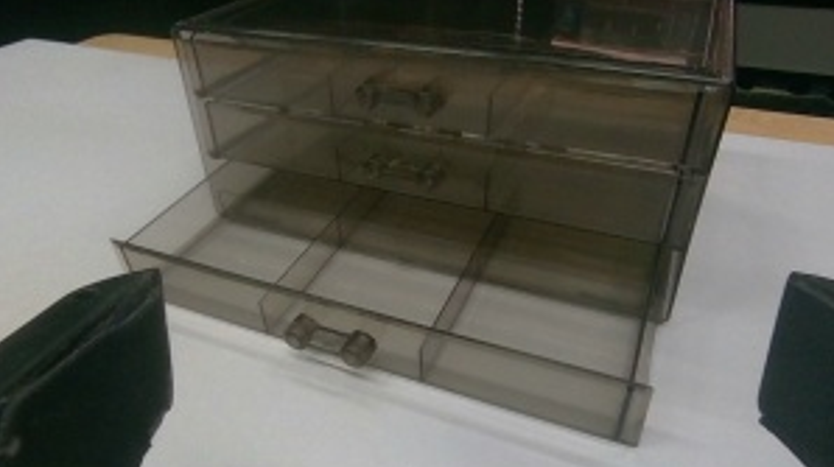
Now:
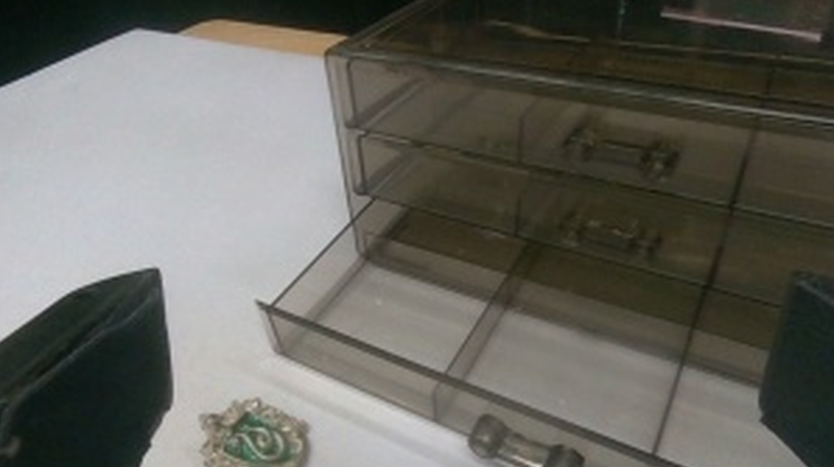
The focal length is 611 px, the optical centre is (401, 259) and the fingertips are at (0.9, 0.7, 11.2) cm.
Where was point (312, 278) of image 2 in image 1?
[167, 222]
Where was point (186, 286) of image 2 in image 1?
[56, 245]
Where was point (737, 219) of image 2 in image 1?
[497, 148]
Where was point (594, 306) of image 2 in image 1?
[406, 239]
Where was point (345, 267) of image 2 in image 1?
[204, 222]
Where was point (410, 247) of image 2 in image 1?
[259, 200]
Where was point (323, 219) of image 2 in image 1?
[185, 184]
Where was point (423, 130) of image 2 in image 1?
[258, 93]
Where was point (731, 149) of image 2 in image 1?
[488, 90]
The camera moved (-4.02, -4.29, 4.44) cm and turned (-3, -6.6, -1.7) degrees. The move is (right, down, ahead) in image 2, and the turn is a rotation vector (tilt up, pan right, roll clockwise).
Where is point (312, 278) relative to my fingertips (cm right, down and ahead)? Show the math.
Match in image 1: (167, 222)
Lens distortion: small
Without the rotation = (167, 222) rotated by (3, 6.6, 1.7) degrees = (245, 186)
Disparity in y = 186 - 278 = -92 px
Pixels from centre = 186 - 259 = -73 px
Depth = (focal length * move down - pixels from centre * move ahead) / disparity = (611 * (-4.29) - (-73) * 4.44) / (-92) = (-2621.19 - (-324.12)) / (-92) = -2297.07 / (-92) = 25.0 cm
Right of the camera = (x - centre x) * depth / focal length = (312 - 401) * 25.0 / 611 = -3.6 cm
Down from the camera = (y - centre y) * depth / focal length = (278 - 259) * 25.0 / 611 = 0.8 cm
Offset = (right, down, depth) - fingertips = (-3.6, 0.8, 25.0) - (0.9, 0.7, 11.2) = (-4.5, 0.1, 13.8) cm
Would the fingertips close on that exact spot? no
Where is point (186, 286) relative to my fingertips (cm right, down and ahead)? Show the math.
Match in image 1: (56, 245)
Lens distortion: small
Without the rotation = (56, 245) rotated by (3, 6.6, 1.7) degrees = (144, 206)
Disparity in y = 206 - 286 = -80 px
Pixels from centre = 206 - 259 = -53 px
Depth = (focal length * move down - pixels from centre * move ahead) / disparity = (611 * (-4.29) - (-53) * 4.44) / (-80) = (-2621.19 - (-235.32)) / (-80) = -2385.87 / (-80) = 29.8 cm
Right of the camera = (x - centre x) * depth / focal length = (186 - 401) * 29.8 / 611 = -10.5 cm
Down from the camera = (y - centre y) * depth / focal length = (286 - 259) * 29.8 / 611 = 1.3 cm
Offset = (right, down, depth) - fingertips = (-10.5, 1.3, 29.8) - (0.9, 0.7, 11.2) = (-11.4, 0.6, 18.6) cm
Would the fingertips close on that exact spot? no
